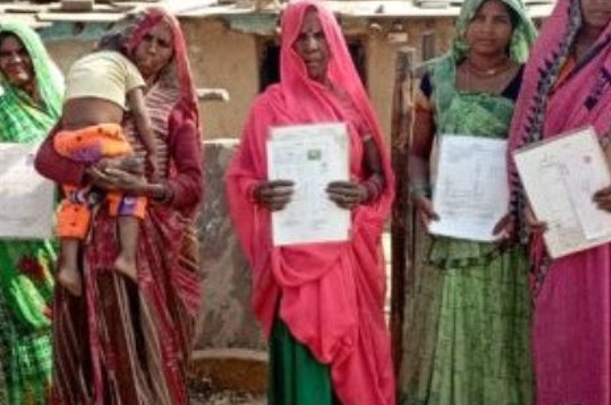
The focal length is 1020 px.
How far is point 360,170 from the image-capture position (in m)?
3.93

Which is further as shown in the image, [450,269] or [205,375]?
[205,375]

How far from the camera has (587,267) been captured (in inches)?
139

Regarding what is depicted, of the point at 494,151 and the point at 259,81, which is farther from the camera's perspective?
the point at 259,81

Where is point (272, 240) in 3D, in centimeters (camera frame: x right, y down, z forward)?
(-13, 14, 386)

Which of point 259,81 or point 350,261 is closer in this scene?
point 350,261

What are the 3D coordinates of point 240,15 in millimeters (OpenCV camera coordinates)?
(-554, -1604, 8683)

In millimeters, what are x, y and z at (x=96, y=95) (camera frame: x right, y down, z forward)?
(-742, -381, 3611)

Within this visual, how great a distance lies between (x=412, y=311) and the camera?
4.05 meters

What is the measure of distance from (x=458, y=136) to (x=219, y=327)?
2314 mm

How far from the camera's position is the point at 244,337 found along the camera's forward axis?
221 inches

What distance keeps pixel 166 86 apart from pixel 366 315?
1.17 meters

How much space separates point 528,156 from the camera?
351cm

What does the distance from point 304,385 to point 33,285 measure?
130 cm

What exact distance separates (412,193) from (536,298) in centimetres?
63

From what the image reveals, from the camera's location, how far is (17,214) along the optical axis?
4.29 metres

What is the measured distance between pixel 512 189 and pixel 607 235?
0.41m

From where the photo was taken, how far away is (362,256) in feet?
12.8

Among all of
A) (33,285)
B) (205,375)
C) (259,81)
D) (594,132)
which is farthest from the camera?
(259,81)

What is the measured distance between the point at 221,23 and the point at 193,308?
5.35 meters

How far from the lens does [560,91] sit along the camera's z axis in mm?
3576

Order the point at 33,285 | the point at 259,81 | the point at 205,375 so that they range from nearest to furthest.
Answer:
the point at 33,285 < the point at 205,375 < the point at 259,81

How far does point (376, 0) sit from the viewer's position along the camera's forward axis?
904cm
